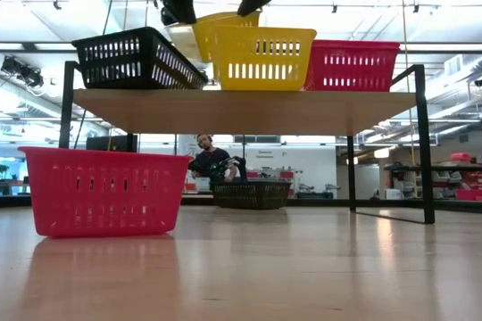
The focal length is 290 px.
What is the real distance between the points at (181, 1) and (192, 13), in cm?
2.7
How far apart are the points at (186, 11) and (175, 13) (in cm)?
3.1
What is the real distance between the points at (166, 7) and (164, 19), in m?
0.049
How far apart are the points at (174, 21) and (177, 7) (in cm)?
10.7
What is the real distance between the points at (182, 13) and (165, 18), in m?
0.090
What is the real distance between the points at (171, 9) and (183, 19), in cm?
2.9
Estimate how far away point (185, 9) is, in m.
0.507
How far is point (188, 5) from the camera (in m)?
0.508
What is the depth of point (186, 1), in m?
0.508
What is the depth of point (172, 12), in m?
0.534
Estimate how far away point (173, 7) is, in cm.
52.8
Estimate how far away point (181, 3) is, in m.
0.505
